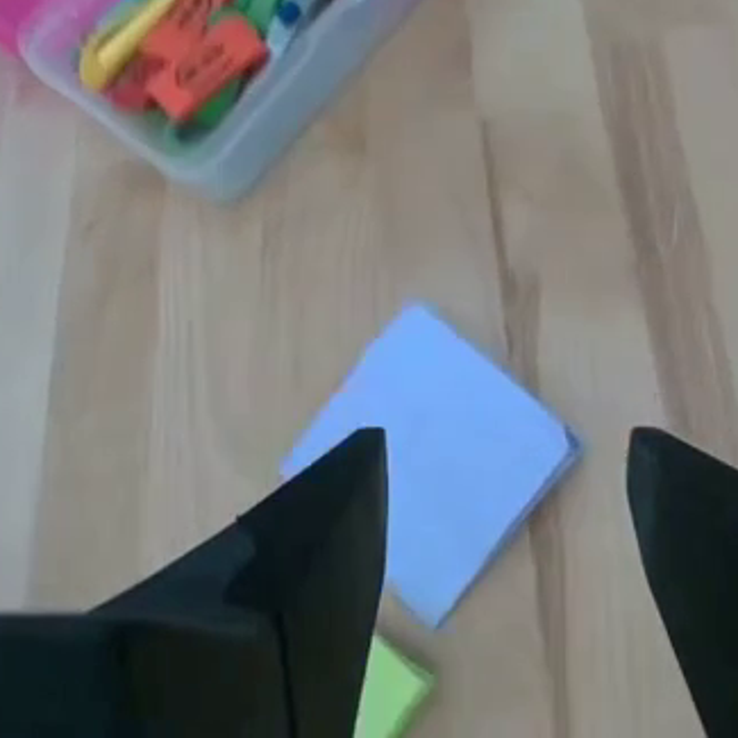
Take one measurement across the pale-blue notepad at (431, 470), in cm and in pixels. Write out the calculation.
True size ≈ 7.6 cm
Opposite edges: (337, 392), (510, 535)
Apparent size = √((510 − 337)² + (535 − 392)²) = 224 px
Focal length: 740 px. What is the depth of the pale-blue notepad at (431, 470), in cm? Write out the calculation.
Depth = focal length × true size ÷ apparent size = 740 × 7.6 ÷ 224 = 25.1 cm
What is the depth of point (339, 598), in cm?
7.8
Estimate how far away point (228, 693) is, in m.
0.050
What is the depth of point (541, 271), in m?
0.260
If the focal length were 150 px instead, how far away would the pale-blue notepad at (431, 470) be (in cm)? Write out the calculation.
Depth = focal length × true size ÷ apparent size = 150 × 7.6 ÷ 224 = 5.1 cm
